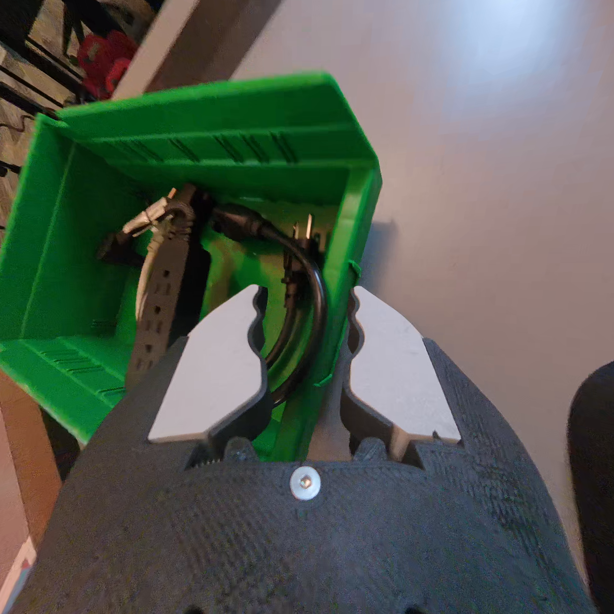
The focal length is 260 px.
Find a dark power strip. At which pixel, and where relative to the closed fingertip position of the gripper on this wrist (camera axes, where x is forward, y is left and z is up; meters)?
(156, 299), offset (0.050, 0.113, -0.003)

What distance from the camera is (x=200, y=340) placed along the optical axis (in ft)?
0.30

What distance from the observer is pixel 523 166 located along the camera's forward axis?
16.5 cm

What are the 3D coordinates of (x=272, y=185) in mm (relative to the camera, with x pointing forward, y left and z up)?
(210, 28, 99)

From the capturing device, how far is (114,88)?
1.20 m

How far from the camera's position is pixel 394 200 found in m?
0.20

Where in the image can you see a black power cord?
(315, 299)

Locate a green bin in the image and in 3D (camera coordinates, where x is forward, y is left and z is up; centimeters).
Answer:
[82, 232], at (26.6, 23.1, 7.7)

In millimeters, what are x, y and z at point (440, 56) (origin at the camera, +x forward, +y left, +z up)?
(193, -100, 188)

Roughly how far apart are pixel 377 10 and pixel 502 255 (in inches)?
9.21

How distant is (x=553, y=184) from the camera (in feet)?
0.52

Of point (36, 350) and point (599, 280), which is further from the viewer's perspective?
point (36, 350)

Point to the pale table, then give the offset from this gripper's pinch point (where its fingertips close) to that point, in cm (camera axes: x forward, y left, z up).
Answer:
[465, 166], offset (3.5, -11.0, 8.9)

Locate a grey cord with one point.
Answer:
(146, 219)

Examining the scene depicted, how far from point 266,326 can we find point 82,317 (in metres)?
0.22

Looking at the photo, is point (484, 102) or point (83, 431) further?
point (484, 102)

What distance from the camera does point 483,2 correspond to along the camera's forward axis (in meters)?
0.18

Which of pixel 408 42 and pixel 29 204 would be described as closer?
pixel 408 42

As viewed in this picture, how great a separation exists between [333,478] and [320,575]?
0.045ft

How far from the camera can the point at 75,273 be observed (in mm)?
268

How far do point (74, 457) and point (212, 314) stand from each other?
355 mm

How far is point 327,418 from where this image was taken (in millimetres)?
199
